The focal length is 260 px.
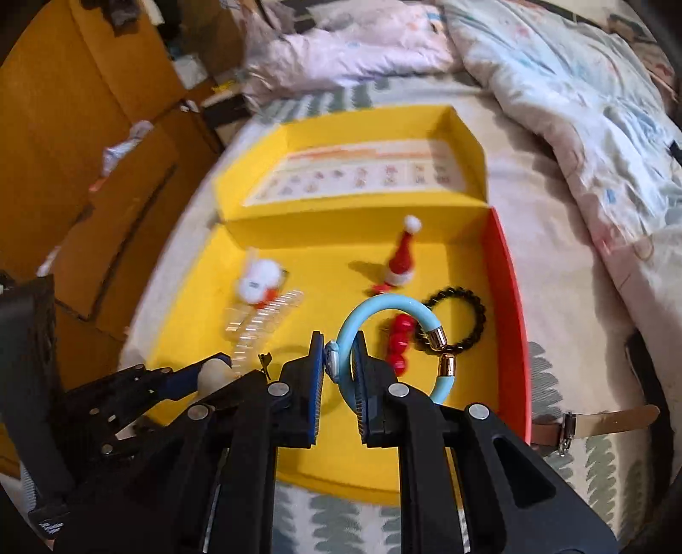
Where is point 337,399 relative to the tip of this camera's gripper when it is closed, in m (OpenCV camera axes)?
(0.000, 0.069, 0.074)

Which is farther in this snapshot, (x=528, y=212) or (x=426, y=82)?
(x=426, y=82)

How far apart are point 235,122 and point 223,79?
442 millimetres

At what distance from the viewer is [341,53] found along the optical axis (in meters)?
0.562

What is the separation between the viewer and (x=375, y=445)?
67 mm

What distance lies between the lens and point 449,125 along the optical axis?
37.2 cm

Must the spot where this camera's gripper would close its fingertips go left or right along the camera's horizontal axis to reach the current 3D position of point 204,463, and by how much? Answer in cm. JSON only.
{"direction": "left", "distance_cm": 3.7}

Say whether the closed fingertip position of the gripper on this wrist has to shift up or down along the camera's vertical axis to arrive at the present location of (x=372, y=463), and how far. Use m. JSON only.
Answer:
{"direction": "down", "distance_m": 0.110}

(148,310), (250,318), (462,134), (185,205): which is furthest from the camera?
(185,205)

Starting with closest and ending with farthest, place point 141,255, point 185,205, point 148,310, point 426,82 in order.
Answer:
point 148,310
point 426,82
point 141,255
point 185,205

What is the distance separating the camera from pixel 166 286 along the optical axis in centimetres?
35.5

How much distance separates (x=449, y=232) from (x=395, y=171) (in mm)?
106

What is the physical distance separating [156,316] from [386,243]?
34.2 centimetres

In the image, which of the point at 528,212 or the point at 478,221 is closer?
the point at 478,221

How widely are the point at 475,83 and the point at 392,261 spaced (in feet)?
2.172

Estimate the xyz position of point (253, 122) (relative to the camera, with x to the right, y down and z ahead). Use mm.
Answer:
(-254, -461, 683)

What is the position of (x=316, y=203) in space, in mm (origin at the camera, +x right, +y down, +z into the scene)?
(-23, -79, 290)

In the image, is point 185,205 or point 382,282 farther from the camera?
point 185,205

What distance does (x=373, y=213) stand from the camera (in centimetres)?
26.7

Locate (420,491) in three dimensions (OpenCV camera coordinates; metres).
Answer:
(0.018, 0.048, 0.041)

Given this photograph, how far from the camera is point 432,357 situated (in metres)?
0.202

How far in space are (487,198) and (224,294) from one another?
1.060 ft

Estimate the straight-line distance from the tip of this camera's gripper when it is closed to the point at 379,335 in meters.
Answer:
0.107

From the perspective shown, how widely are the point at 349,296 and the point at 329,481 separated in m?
0.175

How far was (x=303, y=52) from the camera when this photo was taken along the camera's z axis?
1.877ft

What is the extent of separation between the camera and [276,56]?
59.9cm

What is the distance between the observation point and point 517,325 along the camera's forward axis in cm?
15.4
